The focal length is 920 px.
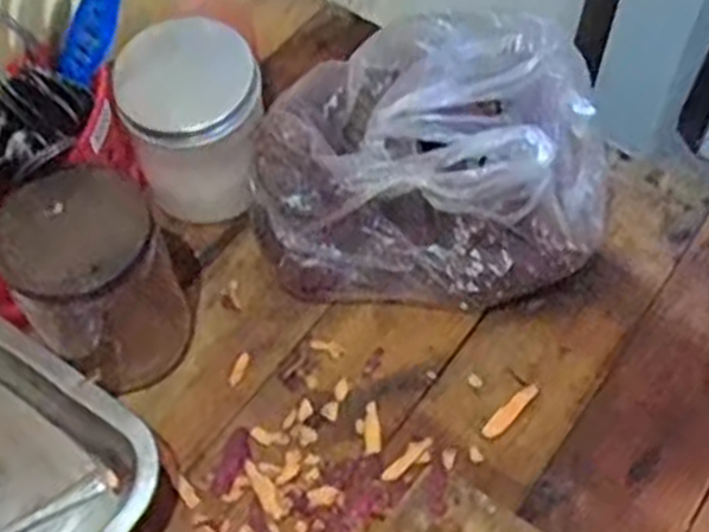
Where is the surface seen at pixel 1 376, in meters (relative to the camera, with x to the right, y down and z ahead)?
(-0.215, 0.067, 0.581)

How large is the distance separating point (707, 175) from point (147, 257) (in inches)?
51.94

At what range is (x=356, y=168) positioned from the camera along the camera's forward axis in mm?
538

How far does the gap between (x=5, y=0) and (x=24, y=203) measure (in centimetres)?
16.2

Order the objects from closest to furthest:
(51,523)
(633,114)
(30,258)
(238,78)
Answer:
1. (30,258)
2. (51,523)
3. (238,78)
4. (633,114)

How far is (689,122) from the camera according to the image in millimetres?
1542

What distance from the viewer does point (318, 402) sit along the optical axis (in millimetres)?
570

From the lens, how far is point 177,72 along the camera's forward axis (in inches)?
23.70

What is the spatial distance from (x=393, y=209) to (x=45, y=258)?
0.20 metres

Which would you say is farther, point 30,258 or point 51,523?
point 51,523

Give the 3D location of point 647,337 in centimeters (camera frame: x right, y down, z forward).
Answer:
(19.2, 4.7, 59.3)

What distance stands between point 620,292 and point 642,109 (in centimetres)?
102.4

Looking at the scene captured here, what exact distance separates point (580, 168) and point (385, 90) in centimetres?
14.0

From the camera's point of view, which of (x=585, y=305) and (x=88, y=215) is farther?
(x=585, y=305)

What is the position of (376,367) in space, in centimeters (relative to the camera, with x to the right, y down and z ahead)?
(1.4, 6.4, 58.4)

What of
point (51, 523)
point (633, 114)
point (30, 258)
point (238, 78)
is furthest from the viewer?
point (633, 114)

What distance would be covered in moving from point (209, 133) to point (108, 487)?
0.22m

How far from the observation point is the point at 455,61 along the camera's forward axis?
0.62m

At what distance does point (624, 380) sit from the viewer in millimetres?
583

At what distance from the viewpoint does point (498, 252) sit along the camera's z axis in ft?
1.89

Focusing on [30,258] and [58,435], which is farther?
[58,435]

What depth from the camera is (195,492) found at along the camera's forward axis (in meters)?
0.54

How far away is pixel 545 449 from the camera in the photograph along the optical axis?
55.3 centimetres
